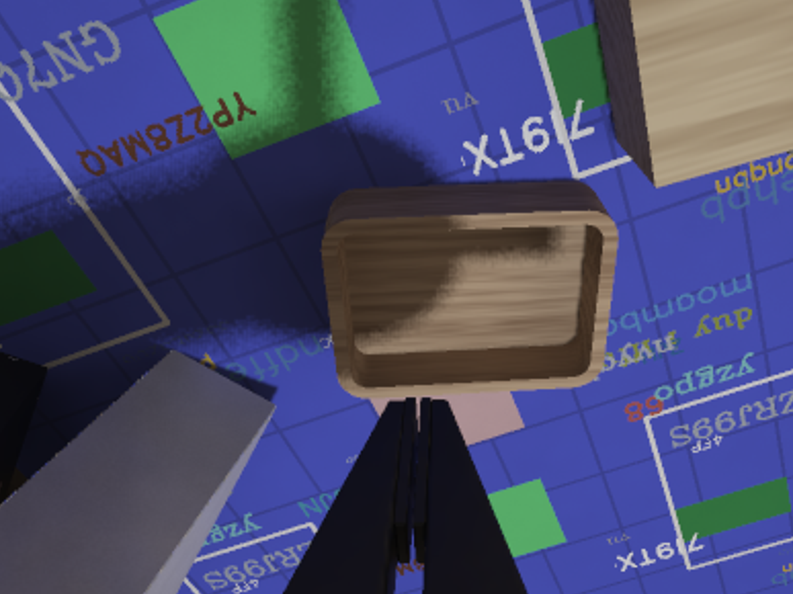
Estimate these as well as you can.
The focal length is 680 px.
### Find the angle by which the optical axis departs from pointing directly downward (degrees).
31°

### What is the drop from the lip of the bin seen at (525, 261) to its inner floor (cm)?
1.8 cm

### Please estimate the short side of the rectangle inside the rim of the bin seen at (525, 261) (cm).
5.4 cm

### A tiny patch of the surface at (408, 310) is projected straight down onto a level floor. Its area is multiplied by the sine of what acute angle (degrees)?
90°

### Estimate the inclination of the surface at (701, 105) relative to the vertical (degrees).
90°

